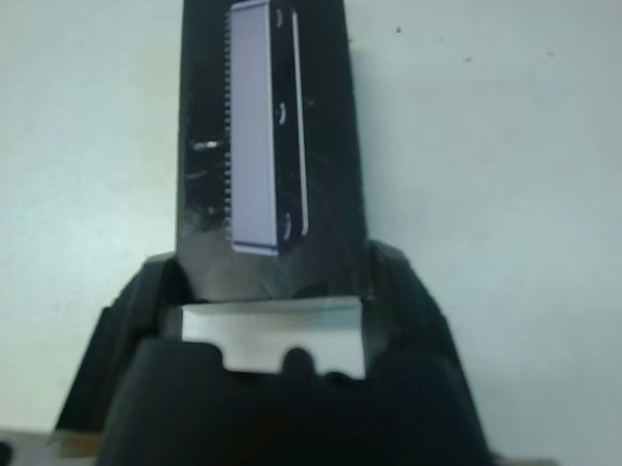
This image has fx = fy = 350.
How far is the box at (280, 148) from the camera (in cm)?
10.8
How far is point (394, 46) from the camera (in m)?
0.149
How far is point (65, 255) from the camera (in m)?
0.144
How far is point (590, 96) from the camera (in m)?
0.144
